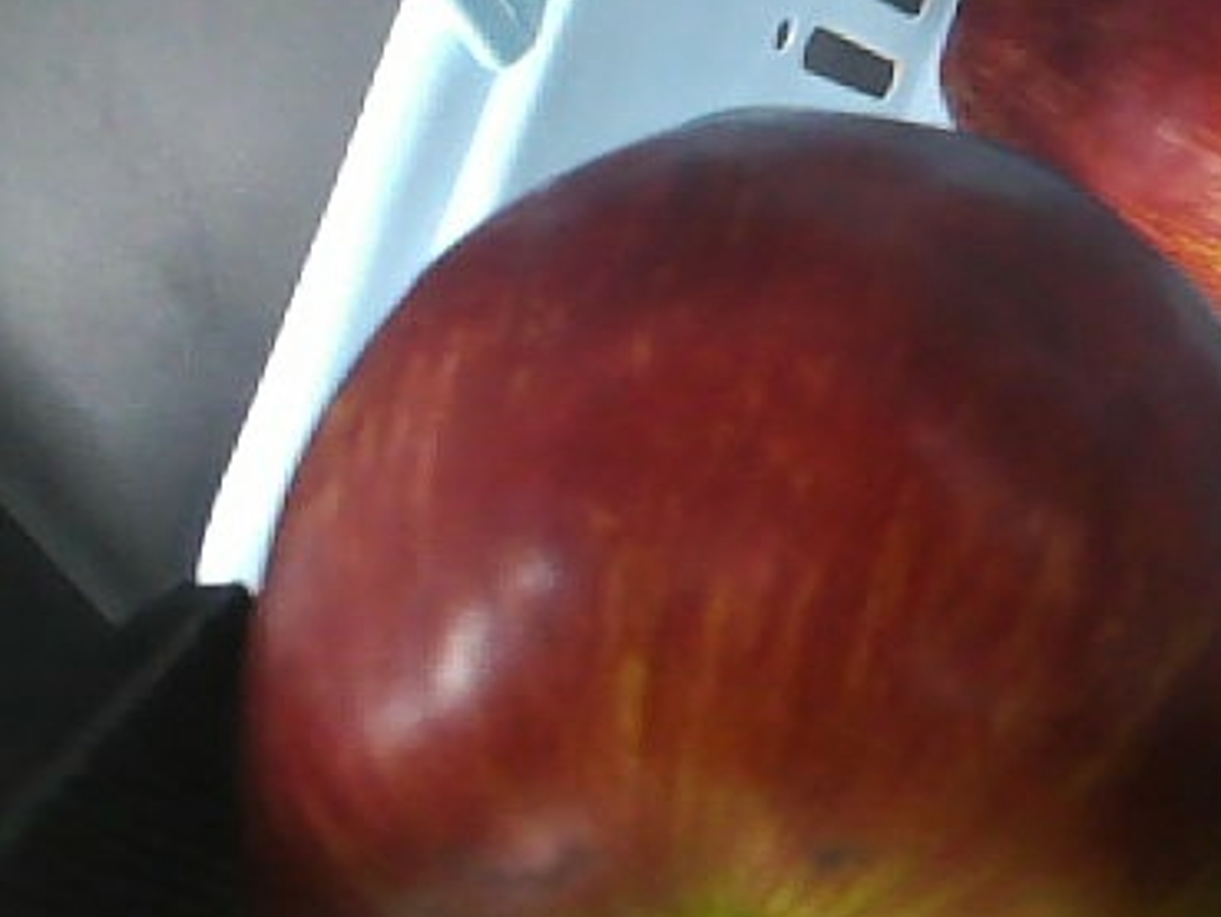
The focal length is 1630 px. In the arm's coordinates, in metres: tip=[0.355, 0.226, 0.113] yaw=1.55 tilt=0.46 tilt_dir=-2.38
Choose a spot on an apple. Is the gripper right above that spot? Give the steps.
Apple: pixel (792, 713)
Going straight down, the gripper lands at: (807, 721)
Error right in the image ≈ 0.010 m
Error up in the image ≈ 0.011 m
Image right, in the arm's axes = (cos(yaw), sin(yaw)) = (cos(1.55), sin(1.55)) = (0.021, 1.000)
Image up, in the arm's axes = (-sin(yaw), cos(yaw)) = (-1.000, 0.021)
Move = error right × image right + error up × image up = 0.010 × (0.021, 1.000) + 0.011 × (-1.000, 0.021) = (-0.011, 0.010) m
Target = tip + move = (0.355, 0.226) + (-0.011, 0.010) = (0.344, 0.236) m
Distance to move = √((-0.011)² + 0.010²) = 0.015 m
Lined up (within 0.02 m)? 0.015 < 0.02, so yes
